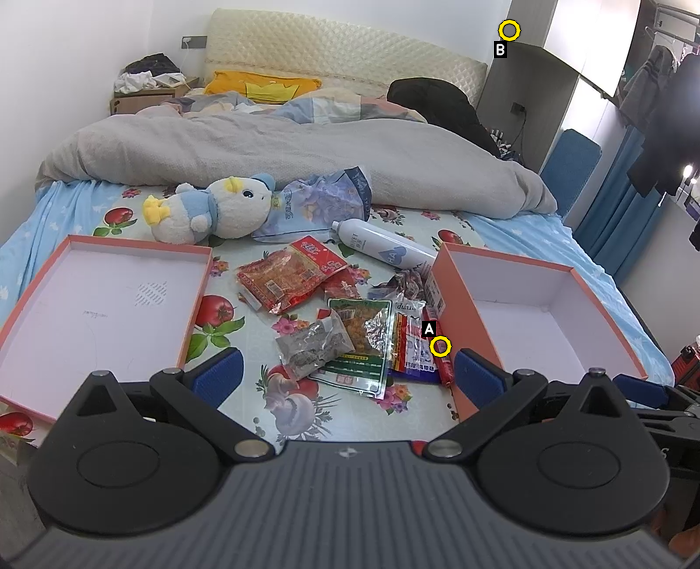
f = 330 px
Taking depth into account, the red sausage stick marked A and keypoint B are 223.9 cm apart.
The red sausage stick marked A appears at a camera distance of 46.9 cm.
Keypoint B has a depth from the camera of 152.6 cm.
